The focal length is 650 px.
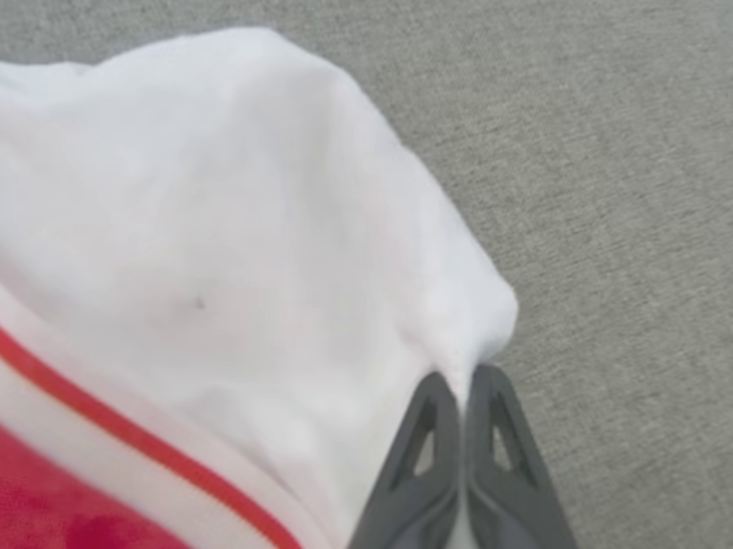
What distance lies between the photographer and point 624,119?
0.163m

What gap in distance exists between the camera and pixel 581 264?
0.143m

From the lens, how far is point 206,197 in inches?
5.05

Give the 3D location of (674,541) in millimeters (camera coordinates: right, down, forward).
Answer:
(61, 54, 119)

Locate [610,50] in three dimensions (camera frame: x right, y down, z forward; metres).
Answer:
(0.065, -0.060, 0.172)

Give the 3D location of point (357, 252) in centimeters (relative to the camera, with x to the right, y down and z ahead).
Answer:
(-0.2, -0.4, 12.4)

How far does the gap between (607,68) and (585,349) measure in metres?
0.080

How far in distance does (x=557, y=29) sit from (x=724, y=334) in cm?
9.1

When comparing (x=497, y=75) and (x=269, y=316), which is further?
(x=497, y=75)

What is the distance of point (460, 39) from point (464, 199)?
4.8 centimetres

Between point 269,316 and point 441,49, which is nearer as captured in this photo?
point 269,316

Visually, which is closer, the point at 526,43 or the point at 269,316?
the point at 269,316

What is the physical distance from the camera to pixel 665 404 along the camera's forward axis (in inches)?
5.16

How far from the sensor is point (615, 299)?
0.141 metres

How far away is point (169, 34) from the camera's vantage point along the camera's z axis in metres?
0.161

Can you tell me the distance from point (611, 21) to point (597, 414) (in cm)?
11.1

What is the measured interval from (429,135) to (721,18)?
4.02 inches

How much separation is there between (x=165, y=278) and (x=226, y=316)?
0.52 inches

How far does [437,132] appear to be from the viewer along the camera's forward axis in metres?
0.155

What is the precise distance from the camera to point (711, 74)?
17.2cm

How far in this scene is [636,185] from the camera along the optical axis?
0.154 meters
